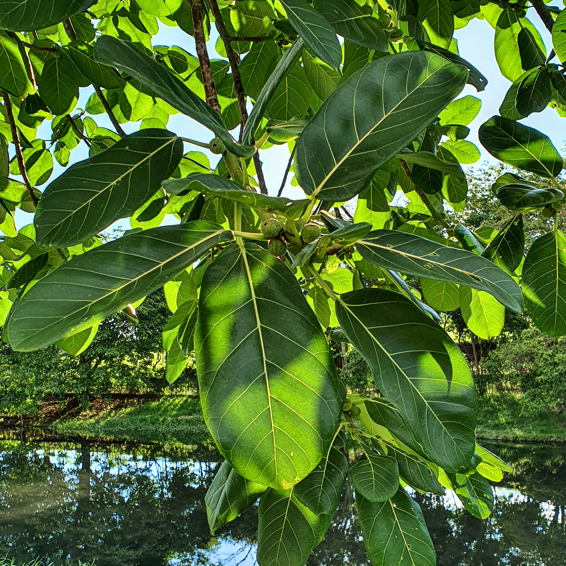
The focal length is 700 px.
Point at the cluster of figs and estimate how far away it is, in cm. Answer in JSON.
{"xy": [287, 234], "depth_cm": 51.7}
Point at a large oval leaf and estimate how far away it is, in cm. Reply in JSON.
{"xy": [264, 369], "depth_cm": 49.5}
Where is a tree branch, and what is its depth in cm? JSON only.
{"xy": [109, 112], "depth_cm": 87.4}
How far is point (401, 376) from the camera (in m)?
0.510
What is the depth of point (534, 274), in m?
0.653
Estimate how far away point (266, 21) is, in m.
0.806
